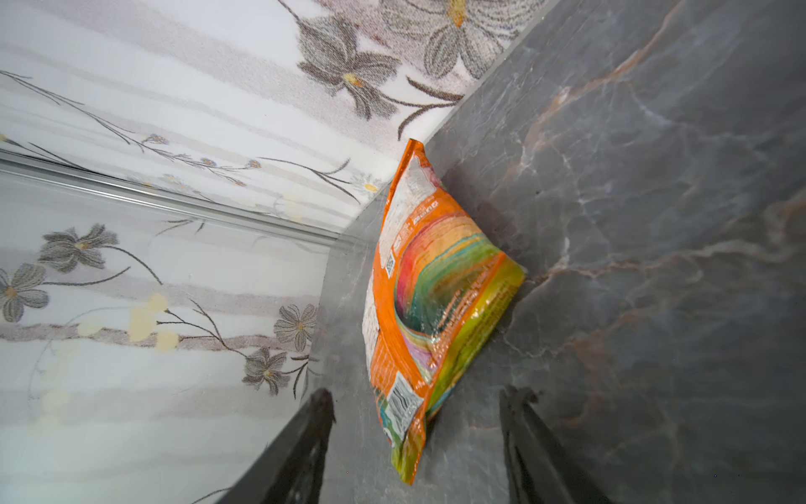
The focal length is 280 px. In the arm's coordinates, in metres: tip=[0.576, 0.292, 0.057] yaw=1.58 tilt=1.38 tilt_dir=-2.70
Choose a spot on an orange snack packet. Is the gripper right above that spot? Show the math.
Orange snack packet: at (443, 286)
Where the gripper would land: (508, 411)
Gap right in the image ≈ 0.004 m
Gap up in the image ≈ 0.042 m
Image right, in the arm's axes = (cos(yaw), sin(yaw)) = (cos(1.58), sin(1.58)) = (-0.009, 1.000)
Image up, in the arm's axes = (-sin(yaw), cos(yaw)) = (-1.000, -0.009)
Move = gap right · image right + gap up · image up = 0.004 · (-0.009, 1.000) + 0.042 · (-1.000, -0.009) = (-0.042, 0.004) m
Goal = tip + move = (0.576, 0.292) + (-0.042, 0.004) = (0.534, 0.296) m
Distance to move = √((-0.042)² + 0.004²) = 0.042 m
Lined up (within 0.02 m)? 0.042 ≥ 0.02, so no
